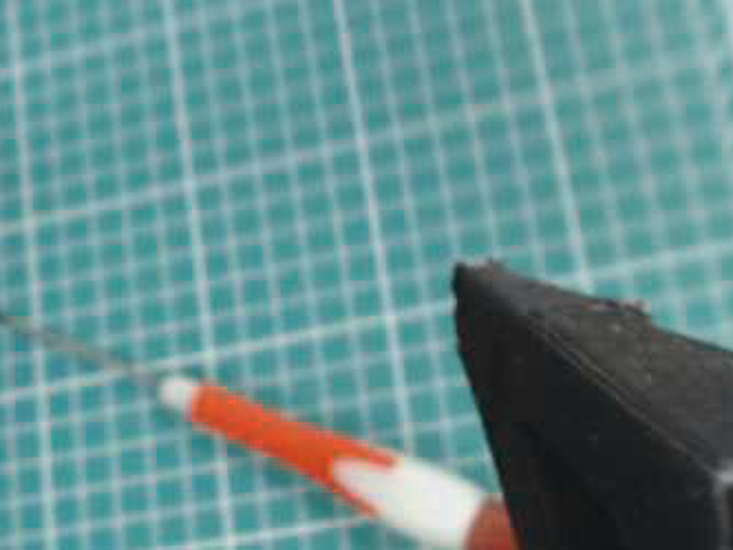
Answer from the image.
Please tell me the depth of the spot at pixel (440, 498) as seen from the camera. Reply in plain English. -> The photo places the spot at pixel (440, 498) at a depth of 13.4 inches.
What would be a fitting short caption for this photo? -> Gripper above an orange-and-white tool on a teal grid mat
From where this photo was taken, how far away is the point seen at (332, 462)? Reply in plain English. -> The distance from the camera to the point seen at (332, 462) comes out to 13.8 inches.
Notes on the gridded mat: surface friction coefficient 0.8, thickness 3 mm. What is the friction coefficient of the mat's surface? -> 0.8
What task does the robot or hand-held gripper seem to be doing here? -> Possibly reaching for or handling a slim tool
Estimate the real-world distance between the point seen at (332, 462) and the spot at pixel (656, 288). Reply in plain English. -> The Euclidean distance from the point seen at (332, 462) to the spot at pixel (656, 288) measures 3.7 inches.
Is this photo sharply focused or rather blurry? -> Rather blurry
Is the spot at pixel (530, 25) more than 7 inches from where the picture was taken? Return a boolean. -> True
